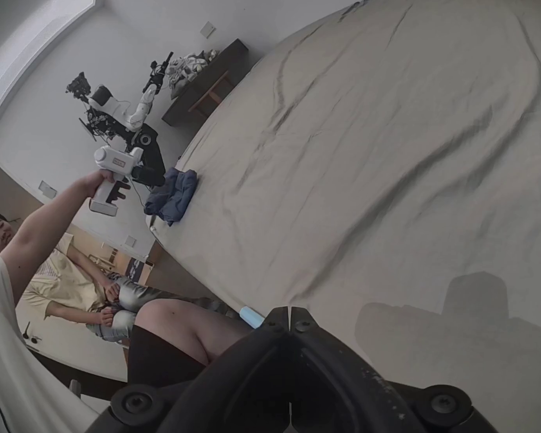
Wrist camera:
i need the depth for the spot at (364, 302)
=> About 17.3 cm
Is the spot at (454, 264) further away from the camera than the spot at (405, 188)?
=> No
What's the as-the-crow-flies distance from the spot at (148, 240) to the spot at (275, 206)?
=> About 219.3 cm
So how far away from us is the spot at (148, 240) in this picture?
=> About 208.7 cm
Kindly provide the distance between the spot at (364, 302) and the spot at (405, 188).
=> About 11.8 cm
